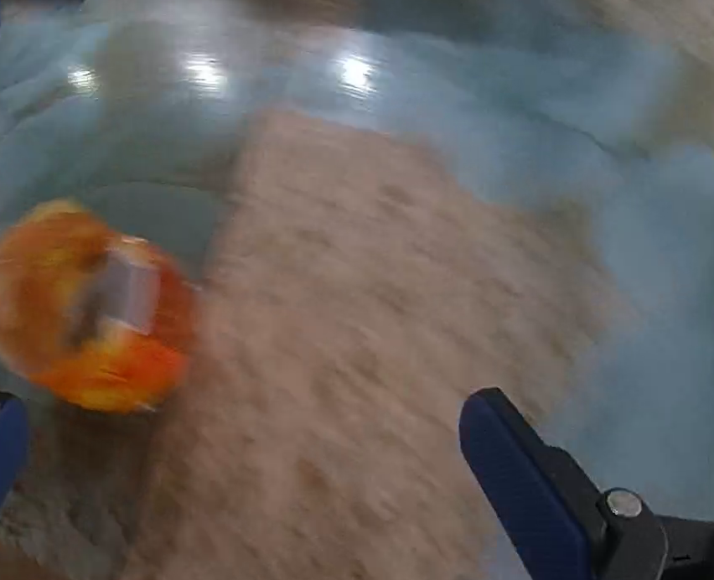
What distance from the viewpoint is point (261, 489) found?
6.80 inches

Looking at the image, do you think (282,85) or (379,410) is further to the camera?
(282,85)

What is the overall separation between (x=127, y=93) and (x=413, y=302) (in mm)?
184

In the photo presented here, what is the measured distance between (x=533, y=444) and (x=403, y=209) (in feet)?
0.406

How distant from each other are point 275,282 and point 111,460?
0.097 metres

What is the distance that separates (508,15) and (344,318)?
17.6 cm

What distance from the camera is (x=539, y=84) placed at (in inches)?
8.46

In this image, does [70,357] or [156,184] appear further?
[156,184]

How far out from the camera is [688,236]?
0.186m

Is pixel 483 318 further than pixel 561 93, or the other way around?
pixel 561 93

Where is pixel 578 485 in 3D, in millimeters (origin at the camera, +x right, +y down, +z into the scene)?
(42, 36, 84)

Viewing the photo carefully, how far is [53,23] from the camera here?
0.272 meters

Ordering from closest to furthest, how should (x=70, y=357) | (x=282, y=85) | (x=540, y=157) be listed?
(x=70, y=357) → (x=540, y=157) → (x=282, y=85)

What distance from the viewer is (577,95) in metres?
0.211

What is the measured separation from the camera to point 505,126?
8.22 inches

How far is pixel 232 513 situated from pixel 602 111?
22.7cm

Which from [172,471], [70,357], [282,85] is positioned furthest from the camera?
[282,85]

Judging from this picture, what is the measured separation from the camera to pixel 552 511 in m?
0.081

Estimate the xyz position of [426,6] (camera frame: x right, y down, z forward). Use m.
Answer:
(0.042, -0.143, 0.236)

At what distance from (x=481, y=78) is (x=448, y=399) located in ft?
0.464

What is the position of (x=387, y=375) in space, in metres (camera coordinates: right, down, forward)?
(0.011, 0.030, 0.182)

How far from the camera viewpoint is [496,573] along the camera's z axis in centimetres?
15.6

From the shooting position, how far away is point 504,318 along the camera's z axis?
0.605 ft
